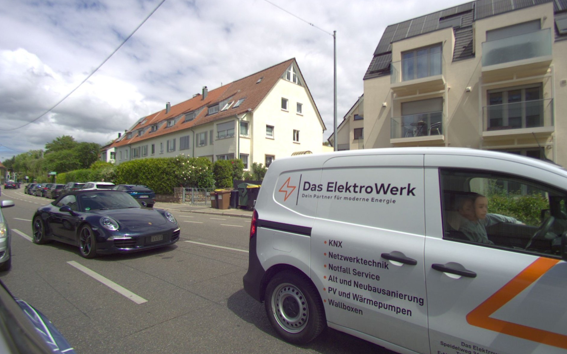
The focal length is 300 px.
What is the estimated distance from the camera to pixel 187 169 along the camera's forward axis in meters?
21.3

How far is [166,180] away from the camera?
21526 millimetres

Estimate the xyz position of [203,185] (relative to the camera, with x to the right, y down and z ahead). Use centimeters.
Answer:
(-591, 63, 2179)

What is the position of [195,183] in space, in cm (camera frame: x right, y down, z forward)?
(-652, 45, 2200)

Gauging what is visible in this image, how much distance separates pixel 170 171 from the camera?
21297 millimetres

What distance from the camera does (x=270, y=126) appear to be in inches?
1122

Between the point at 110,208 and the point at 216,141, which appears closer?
the point at 110,208

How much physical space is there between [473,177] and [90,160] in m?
55.9

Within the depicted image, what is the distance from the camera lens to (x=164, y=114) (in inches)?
1905

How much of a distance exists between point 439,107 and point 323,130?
19973mm

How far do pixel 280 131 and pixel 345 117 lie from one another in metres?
12.9

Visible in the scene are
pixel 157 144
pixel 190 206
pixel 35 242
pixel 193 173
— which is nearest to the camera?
pixel 35 242

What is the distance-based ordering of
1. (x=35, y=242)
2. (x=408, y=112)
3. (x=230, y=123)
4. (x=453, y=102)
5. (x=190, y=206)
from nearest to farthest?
(x=35, y=242) < (x=453, y=102) < (x=408, y=112) < (x=190, y=206) < (x=230, y=123)

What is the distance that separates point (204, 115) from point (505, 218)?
112ft

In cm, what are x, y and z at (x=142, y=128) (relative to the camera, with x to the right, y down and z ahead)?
(-2169, -720, 4545)

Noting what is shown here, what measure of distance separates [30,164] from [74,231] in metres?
63.5

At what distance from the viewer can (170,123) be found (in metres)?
40.5

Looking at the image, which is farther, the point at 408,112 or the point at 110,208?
the point at 408,112

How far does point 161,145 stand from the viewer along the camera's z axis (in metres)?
39.7

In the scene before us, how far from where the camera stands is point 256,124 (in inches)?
1065

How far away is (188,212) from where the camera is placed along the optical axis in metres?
16.4

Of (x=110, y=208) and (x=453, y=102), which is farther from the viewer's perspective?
(x=453, y=102)

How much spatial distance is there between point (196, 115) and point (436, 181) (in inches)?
1415
